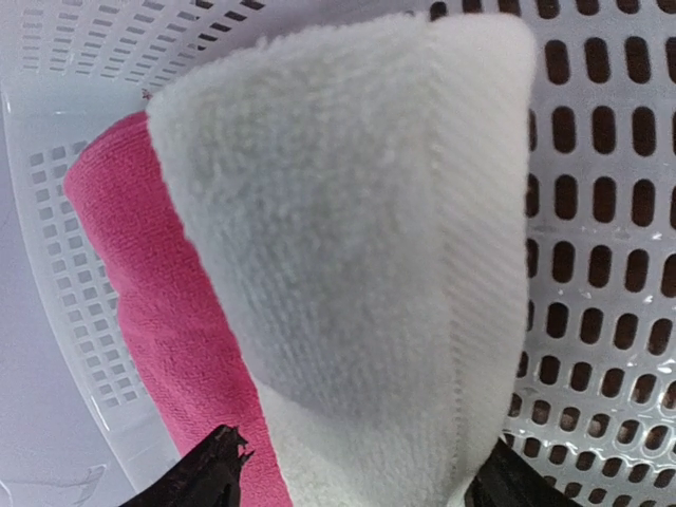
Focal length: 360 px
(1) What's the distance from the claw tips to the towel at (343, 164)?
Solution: 0.079 meters
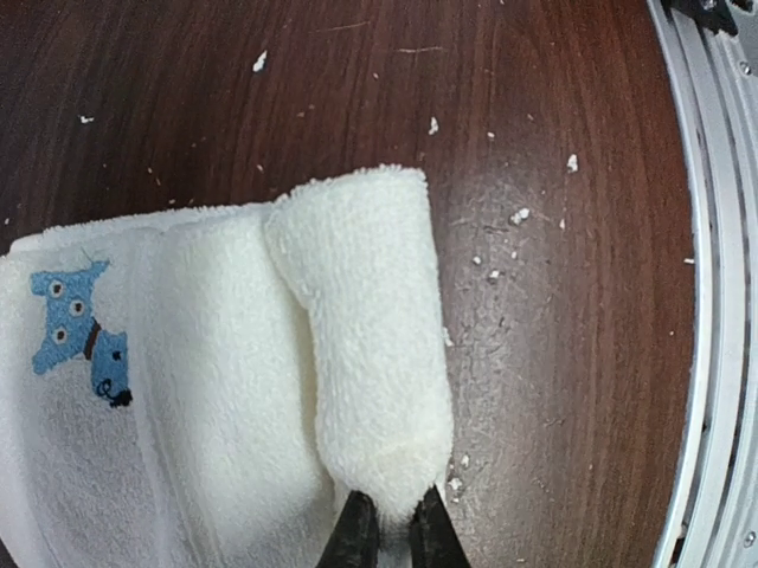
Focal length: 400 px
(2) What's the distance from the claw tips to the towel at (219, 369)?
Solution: 0.054 meters
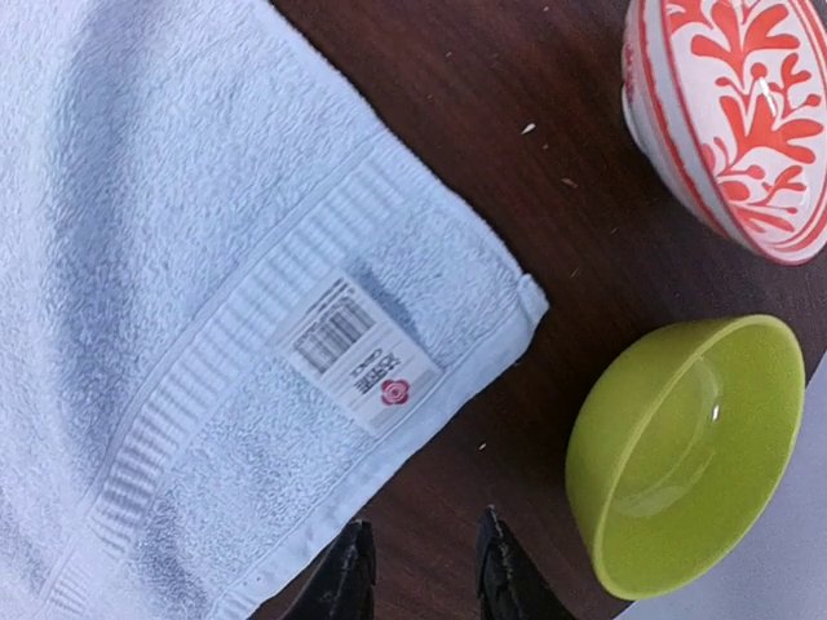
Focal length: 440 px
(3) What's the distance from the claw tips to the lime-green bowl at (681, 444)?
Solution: 0.137 meters
